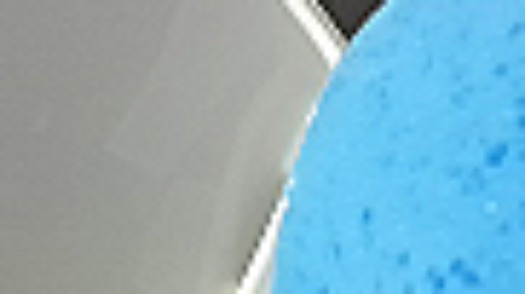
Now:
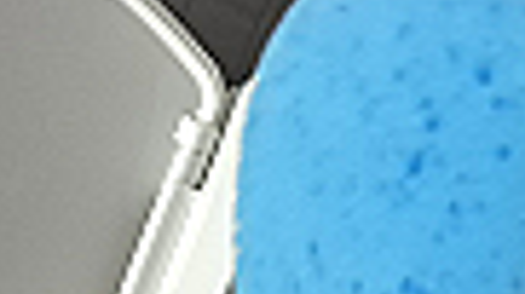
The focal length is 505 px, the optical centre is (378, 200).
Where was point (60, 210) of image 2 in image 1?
[200, 186]
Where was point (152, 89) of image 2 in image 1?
[290, 74]
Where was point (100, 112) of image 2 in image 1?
[242, 95]
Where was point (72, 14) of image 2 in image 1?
[226, 1]
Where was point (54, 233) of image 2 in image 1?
[194, 207]
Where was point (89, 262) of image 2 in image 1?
[221, 234]
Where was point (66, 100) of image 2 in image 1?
[213, 84]
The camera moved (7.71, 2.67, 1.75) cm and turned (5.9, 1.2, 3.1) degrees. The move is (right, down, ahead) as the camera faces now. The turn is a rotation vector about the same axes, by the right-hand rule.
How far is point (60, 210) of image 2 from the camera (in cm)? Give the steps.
Match in image 1: (200, 186)
Lens distortion: small
Without the rotation = (200, 186) rotated by (-5.9, -1.2, -3.1) degrees = (188, 248)
Parallax in x = 188 - 60 = 128 px
Pixels from centre = 188 - 378 = -190 px
Depth = (focal length * move right - pixels from centre * move ahead) / parallax = (505 * 7.71 - (-190) * 1.75) / 128 = (3893.55 - (-332.5)) / 128 = 4226.05 / 128 = 33.0 cm
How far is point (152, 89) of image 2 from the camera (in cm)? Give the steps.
Match in image 1: (290, 74)
Lens distortion: small
Without the rotation = (290, 74) rotated by (-5.9, -1.2, -3.1) degrees = (276, 133)
Parallax in x = 276 - 152 = 124 px
Pixels from centre = 276 - 378 = -102 px
Depth = (focal length * move right - pixels from centre * move ahead) / parallax = (505 * 7.71 - (-102) * 1.75) / 124 = (3893.55 - (-178.5)) / 124 = 4072.05 / 124 = 32.8 cm
